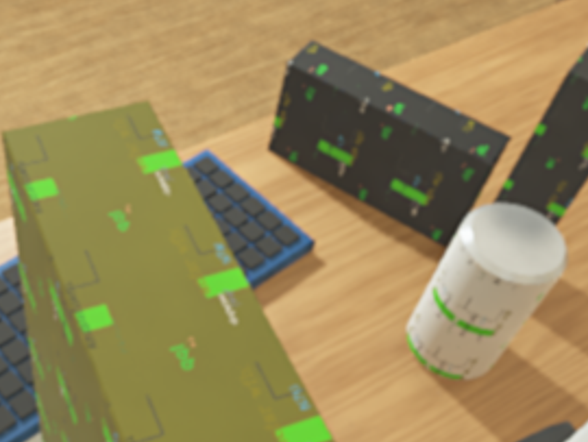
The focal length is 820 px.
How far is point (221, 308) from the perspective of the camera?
0.244 metres

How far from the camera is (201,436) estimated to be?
215 millimetres

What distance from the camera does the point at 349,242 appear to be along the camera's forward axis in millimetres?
686

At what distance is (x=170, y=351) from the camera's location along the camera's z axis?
0.756 feet

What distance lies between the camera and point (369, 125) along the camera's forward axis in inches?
26.26

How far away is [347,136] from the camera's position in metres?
0.684

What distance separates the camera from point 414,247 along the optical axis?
2.282ft
